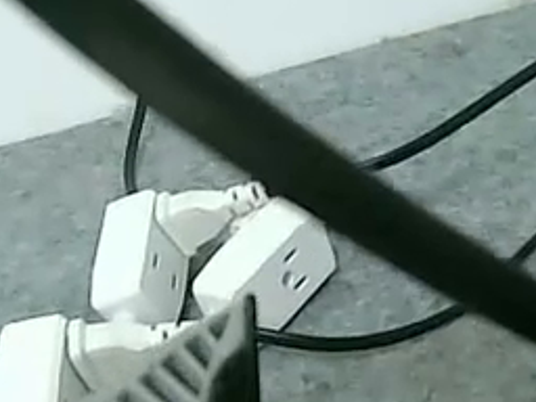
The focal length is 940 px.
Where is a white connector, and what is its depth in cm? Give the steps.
Pixel: (279, 260)
Endpoints: (228, 241), (305, 302)
Apparent size = √((305 - 228)² + (302 - 241)²) = 98 px
Actual size ≈ 3.3 cm
Depth = focal length · actual size / apparent size = 940 · 3.3 / 98 = 31.7 cm
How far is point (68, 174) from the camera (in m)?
0.426
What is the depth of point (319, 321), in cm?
31.7
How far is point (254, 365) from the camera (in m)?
0.118
